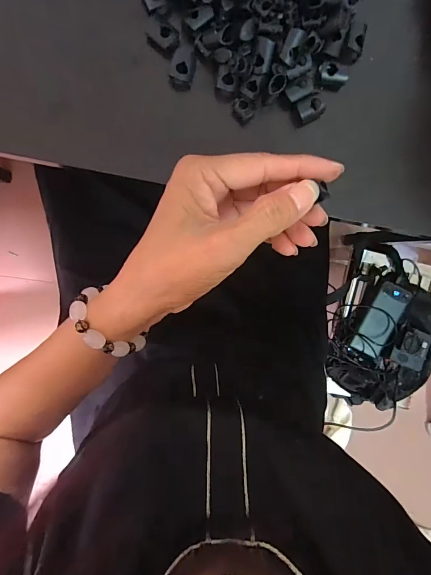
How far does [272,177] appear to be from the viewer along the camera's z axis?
0.19m

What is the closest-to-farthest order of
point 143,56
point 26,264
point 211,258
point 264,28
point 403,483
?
point 211,258
point 264,28
point 143,56
point 26,264
point 403,483

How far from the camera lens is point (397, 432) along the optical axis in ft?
3.67

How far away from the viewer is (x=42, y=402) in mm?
265

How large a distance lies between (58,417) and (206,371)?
0.14m

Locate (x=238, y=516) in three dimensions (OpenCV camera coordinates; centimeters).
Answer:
(1.4, 13.7, 20.5)

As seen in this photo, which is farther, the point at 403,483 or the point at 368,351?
the point at 403,483

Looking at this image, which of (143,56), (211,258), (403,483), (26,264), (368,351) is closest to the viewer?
(211,258)

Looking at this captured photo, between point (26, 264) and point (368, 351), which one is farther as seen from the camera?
point (26, 264)

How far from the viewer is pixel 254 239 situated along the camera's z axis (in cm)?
18.1

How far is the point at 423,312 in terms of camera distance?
705 mm

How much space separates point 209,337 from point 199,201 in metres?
0.20

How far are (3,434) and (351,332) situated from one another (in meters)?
0.61

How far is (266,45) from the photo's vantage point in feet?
0.72

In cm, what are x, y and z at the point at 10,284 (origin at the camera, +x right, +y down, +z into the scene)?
(-57.8, -0.7, 96.6)

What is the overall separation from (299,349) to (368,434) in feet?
3.18

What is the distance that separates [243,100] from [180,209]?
0.10m

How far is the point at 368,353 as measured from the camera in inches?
26.75

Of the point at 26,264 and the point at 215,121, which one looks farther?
the point at 26,264

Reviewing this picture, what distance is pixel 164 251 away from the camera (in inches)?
7.28

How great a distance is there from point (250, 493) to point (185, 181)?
192 millimetres

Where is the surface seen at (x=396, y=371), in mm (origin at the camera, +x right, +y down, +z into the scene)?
(366, 171, 695)

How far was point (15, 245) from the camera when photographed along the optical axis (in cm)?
94.2
